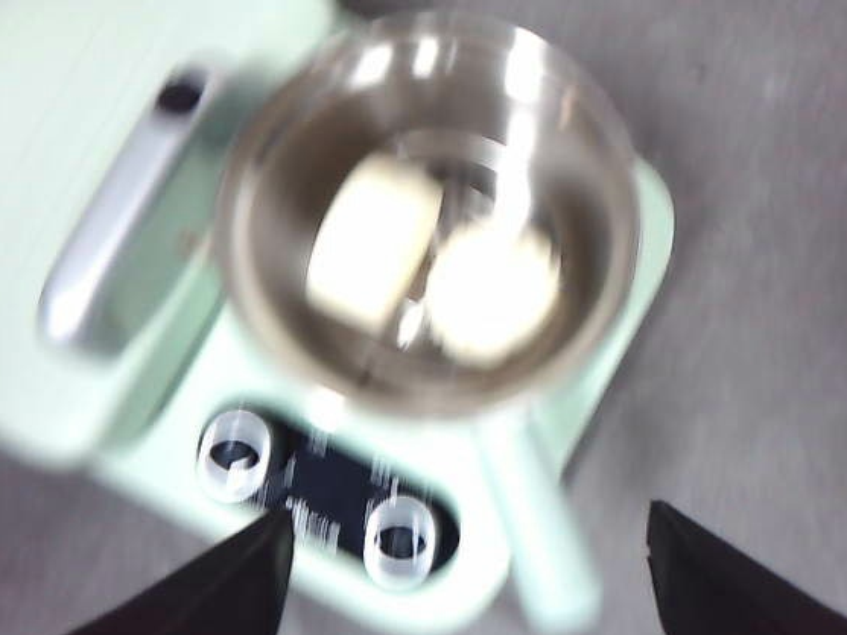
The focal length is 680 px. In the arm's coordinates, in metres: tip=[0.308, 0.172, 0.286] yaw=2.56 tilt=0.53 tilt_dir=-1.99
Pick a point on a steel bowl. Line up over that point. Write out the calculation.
Steel bowl: pixel (275, 205)
Going straight down, the gripper lands at: (503, 496)
Offset right in the picture ≈ -0.082 m
Offset up in the picture ≈ 0.105 m
Picture right, in the arm's axes = (cos(yaw), sin(yaw)) = (cos(2.56), sin(2.56)) = (-0.836, 0.549)
Picture up, in the arm's axes = (-sin(yaw), cos(yaw)) = (-0.549, -0.836)
Move = offset right × picture right + offset up × picture up = -0.082 × (-0.836, 0.549) + 0.105 × (-0.549, -0.836) = (0.011, -0.133) m
New position = tip + move = (0.308, 0.172) + (0.011, -0.133) = (0.319, 0.039) m
Length of the move = √(0.011² + (-0.133)²) = 0.133 m
Lined up to begin with (within 0.02 m)? 0.133 ≥ 0.02, so no
